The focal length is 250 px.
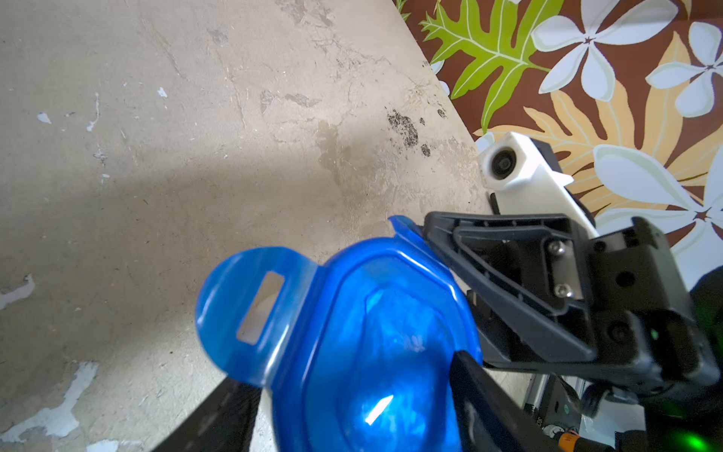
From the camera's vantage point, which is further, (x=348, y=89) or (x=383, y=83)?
(x=383, y=83)

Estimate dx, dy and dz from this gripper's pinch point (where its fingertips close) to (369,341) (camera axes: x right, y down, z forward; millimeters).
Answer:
(3, -15, -14)

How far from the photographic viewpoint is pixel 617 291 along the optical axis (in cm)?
11.4

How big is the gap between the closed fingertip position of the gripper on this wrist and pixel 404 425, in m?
0.023

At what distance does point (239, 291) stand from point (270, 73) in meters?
0.271

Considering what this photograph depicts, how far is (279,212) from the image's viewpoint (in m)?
0.233

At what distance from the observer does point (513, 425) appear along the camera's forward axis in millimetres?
62

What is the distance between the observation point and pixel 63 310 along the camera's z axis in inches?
5.85

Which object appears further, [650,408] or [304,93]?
[304,93]

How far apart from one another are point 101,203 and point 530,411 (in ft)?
1.615

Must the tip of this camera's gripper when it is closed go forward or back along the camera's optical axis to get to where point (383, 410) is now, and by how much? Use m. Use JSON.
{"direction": "back", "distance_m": 0.017}

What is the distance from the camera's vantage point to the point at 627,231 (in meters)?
0.122

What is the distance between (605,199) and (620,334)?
1.456 feet

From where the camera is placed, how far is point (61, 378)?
0.463 ft

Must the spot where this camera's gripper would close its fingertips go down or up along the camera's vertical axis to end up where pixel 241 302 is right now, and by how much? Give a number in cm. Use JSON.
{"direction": "up", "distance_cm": 3.1}

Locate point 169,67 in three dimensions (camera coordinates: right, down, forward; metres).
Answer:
(-0.165, -0.127, 0.220)

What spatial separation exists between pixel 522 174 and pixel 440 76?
1.438ft

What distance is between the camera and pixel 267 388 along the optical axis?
6.9 cm

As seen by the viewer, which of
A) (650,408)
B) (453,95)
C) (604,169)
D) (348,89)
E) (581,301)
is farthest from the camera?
(453,95)

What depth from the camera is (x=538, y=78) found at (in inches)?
16.35

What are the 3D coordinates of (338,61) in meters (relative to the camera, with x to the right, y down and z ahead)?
(-0.028, -0.200, 0.333)

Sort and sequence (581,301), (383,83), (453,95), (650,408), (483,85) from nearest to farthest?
1. (581,301)
2. (650,408)
3. (383,83)
4. (483,85)
5. (453,95)

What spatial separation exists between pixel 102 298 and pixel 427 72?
0.495 meters

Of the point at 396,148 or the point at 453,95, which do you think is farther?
the point at 453,95

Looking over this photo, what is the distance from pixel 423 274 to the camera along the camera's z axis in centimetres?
10.0

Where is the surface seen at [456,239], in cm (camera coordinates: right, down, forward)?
(4.3, 0.7, 11.3)

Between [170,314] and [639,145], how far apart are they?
0.593 metres
